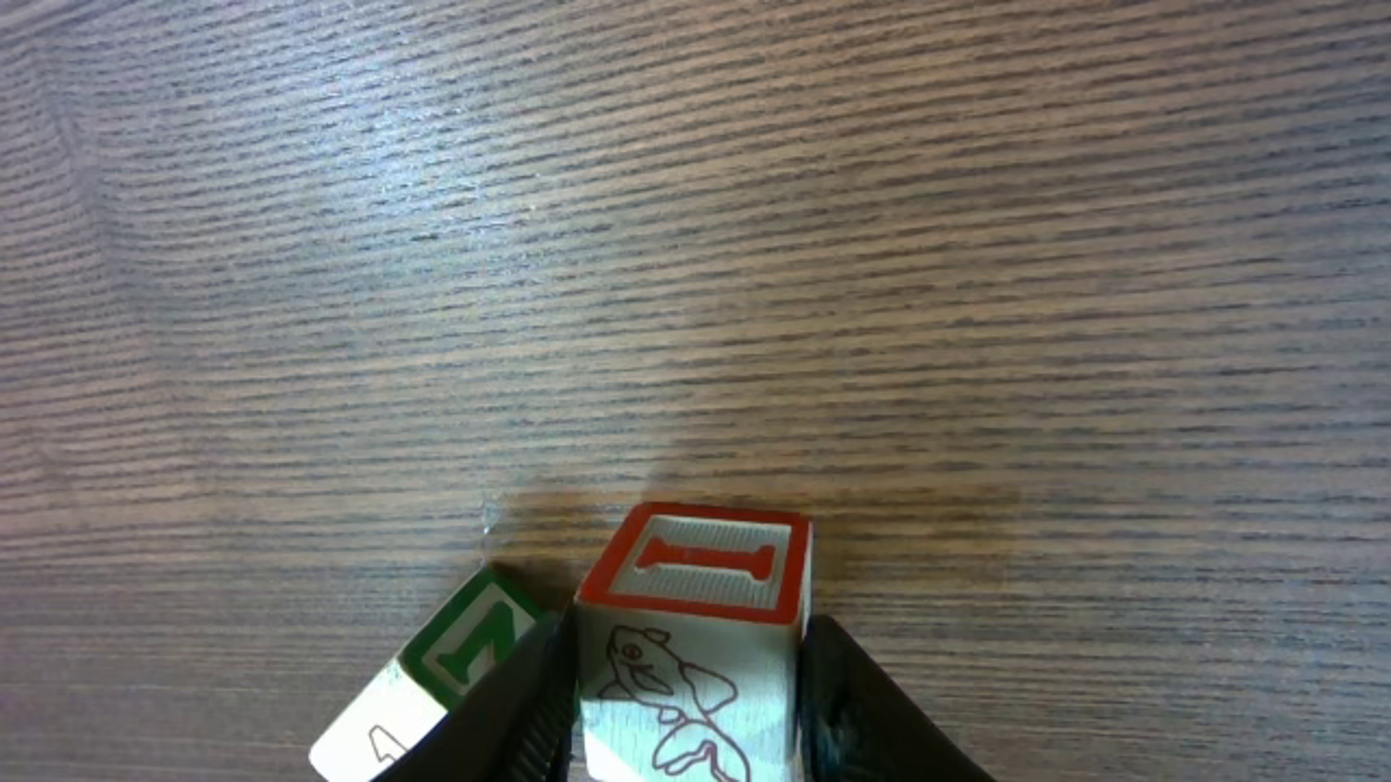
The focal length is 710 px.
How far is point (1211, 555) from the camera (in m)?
0.103
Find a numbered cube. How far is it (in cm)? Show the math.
Location: (692, 600)
Endpoints: (581, 642), (798, 642)
Apparent span = 798 - 581 = 217 px
Physical span ≈ 2.8 cm
Distance = focal length · physical span / apparent span = 710 · 2.8 / 217 = 9.2 cm
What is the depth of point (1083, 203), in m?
0.094
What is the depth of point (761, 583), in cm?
9.6
